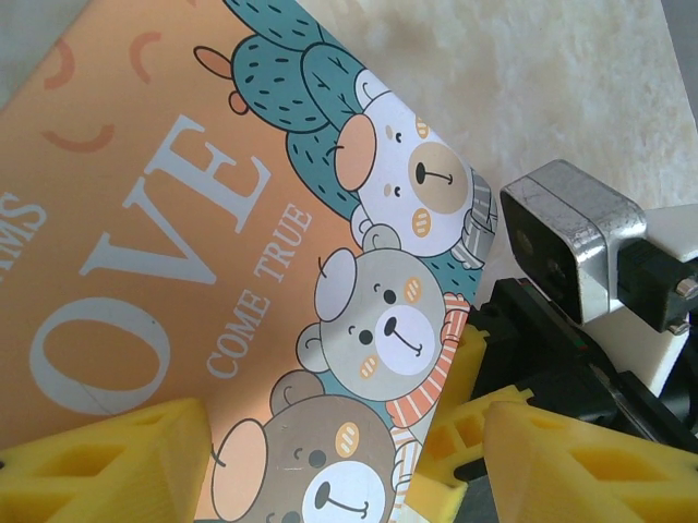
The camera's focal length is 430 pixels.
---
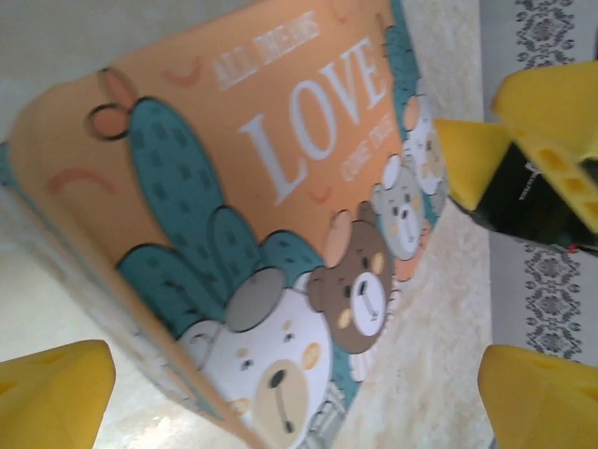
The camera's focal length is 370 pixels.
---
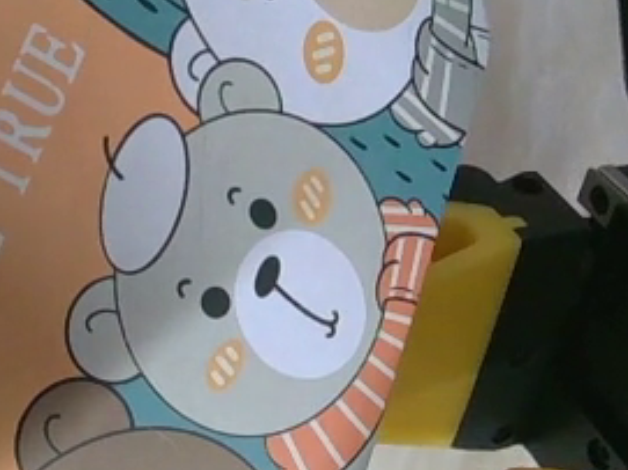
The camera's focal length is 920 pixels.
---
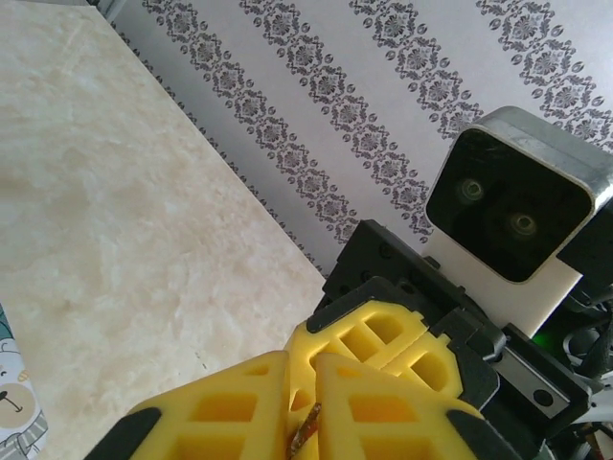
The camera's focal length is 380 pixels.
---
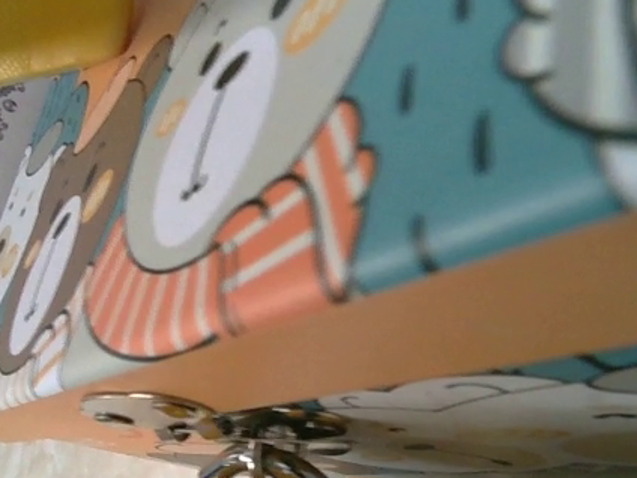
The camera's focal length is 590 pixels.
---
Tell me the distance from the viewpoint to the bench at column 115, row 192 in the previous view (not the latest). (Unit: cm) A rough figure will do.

44 cm.

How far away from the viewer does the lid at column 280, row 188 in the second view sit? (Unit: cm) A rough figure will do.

11 cm.

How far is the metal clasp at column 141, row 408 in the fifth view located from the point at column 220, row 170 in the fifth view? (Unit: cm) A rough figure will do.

3 cm.

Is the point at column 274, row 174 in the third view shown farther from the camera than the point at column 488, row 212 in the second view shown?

Nope.

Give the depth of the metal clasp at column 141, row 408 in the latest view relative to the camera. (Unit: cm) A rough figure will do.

6 cm.

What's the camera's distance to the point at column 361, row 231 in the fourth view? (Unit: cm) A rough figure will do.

16 cm.

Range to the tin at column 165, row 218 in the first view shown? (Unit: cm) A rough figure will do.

9 cm.

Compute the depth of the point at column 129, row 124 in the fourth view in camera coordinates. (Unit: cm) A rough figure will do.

52 cm.

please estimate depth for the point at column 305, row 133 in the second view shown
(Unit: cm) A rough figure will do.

12 cm.

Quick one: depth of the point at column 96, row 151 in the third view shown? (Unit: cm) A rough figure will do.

12 cm.

